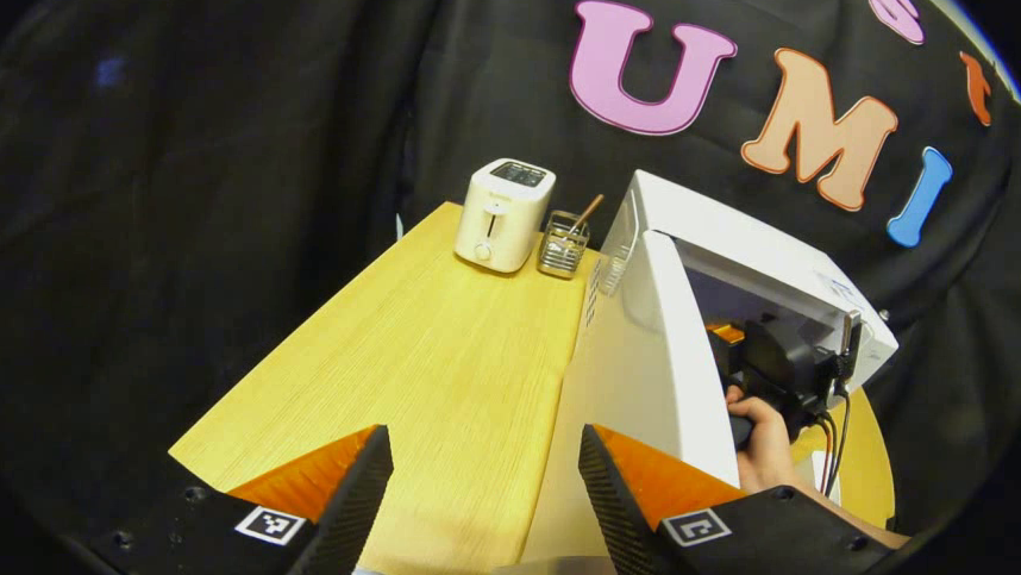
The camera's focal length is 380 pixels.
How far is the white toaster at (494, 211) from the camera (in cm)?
60.6
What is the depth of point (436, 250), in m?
0.642
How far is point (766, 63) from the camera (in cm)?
46.7
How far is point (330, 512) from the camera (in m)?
0.075
